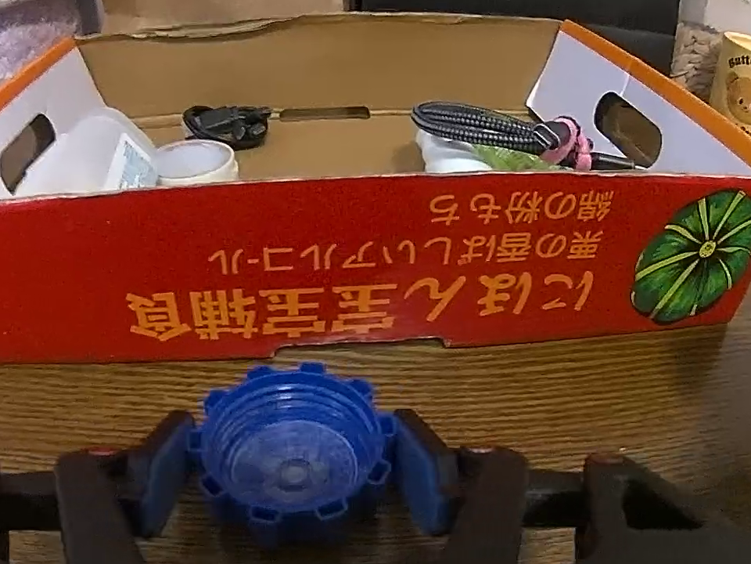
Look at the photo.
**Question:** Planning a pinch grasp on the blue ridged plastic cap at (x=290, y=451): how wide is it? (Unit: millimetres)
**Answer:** 48 mm.

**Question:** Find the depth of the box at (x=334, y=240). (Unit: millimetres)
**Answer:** 167 mm.

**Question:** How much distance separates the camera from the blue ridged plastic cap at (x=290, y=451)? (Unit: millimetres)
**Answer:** 146 mm.

